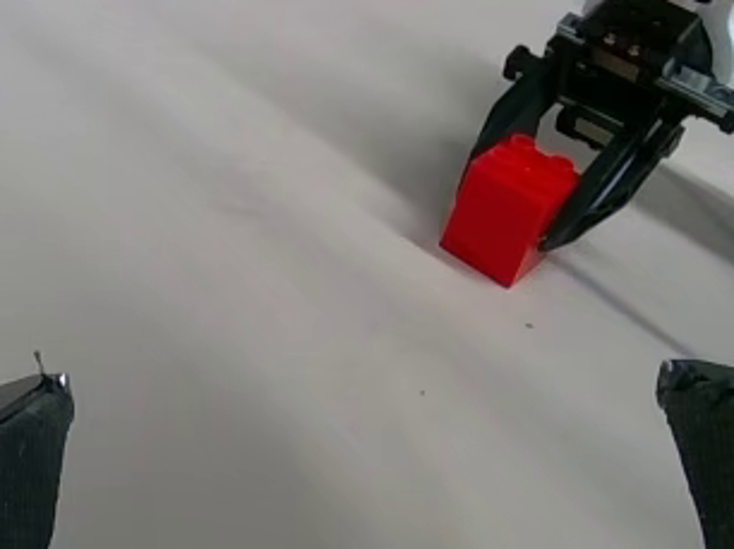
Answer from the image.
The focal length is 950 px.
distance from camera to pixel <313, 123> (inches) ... 16
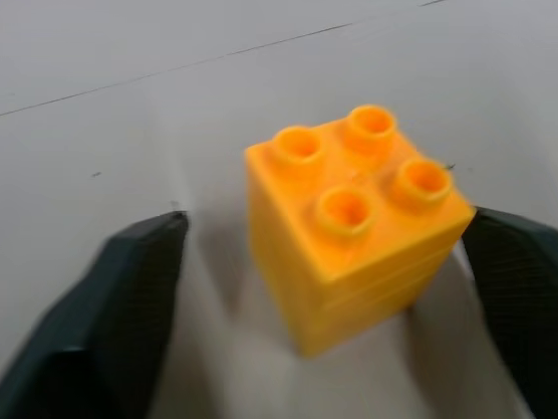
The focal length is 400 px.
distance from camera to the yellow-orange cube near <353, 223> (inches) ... 3
